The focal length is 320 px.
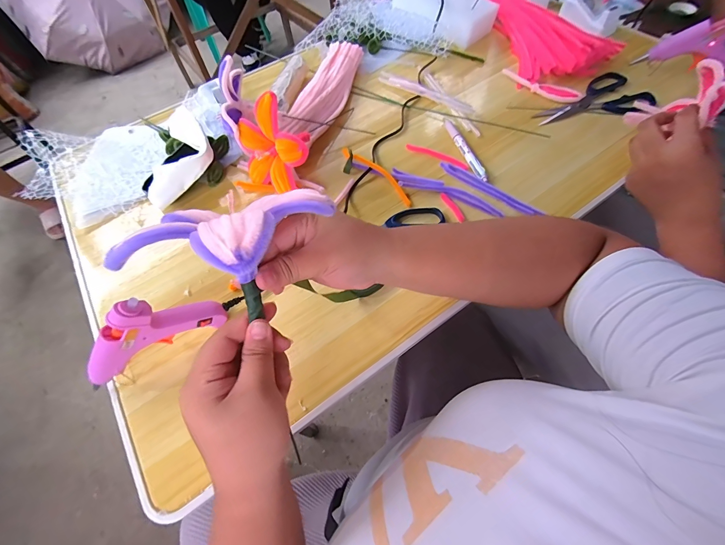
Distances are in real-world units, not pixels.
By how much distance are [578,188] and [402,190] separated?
0.864 feet

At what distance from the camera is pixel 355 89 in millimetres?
575

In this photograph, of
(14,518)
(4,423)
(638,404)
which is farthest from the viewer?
(4,423)

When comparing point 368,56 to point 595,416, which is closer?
point 595,416

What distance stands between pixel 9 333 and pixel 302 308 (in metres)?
1.427

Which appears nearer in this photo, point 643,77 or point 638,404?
point 638,404

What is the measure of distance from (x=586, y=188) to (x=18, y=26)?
282.0 centimetres

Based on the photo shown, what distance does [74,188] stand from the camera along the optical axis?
1.552ft

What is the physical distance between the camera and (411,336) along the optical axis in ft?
1.126

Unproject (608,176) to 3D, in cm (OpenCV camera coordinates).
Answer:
(33.4, -13.0, 43.7)

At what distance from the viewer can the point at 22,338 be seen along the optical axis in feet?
3.716

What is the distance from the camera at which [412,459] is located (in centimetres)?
25.4

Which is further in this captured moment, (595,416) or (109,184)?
(109,184)

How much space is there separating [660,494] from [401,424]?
17.83 inches

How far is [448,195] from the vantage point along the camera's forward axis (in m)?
0.427

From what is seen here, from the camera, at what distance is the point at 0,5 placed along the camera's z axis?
169.9cm

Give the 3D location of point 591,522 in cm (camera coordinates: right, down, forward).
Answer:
(11.9, 13.0, 16.7)

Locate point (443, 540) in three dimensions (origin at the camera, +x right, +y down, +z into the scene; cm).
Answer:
(4.9, 16.3, 19.5)

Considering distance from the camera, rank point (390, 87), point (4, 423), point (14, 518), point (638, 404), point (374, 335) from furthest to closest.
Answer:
point (4, 423) → point (14, 518) → point (390, 87) → point (374, 335) → point (638, 404)

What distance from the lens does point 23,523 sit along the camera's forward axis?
90.2cm

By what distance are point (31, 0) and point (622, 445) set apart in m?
2.817

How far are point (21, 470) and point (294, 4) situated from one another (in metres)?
1.932

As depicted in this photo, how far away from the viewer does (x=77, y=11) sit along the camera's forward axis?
1.717 meters
